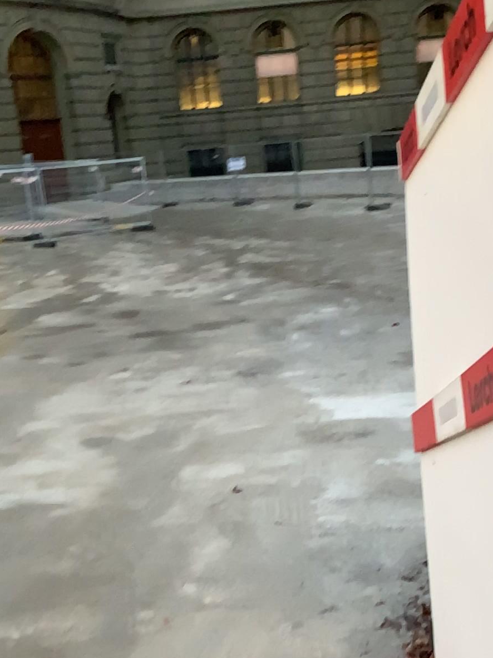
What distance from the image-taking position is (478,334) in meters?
2.40

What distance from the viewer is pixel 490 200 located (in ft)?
6.15

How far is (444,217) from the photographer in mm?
2417

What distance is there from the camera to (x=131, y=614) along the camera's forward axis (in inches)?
162

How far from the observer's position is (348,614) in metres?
3.96

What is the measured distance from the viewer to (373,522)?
4.84 metres

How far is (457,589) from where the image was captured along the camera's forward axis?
277 cm

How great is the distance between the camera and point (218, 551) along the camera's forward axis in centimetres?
461

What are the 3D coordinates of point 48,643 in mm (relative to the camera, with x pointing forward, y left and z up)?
(3931, 889, -1408)

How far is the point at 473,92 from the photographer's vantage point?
2012 millimetres
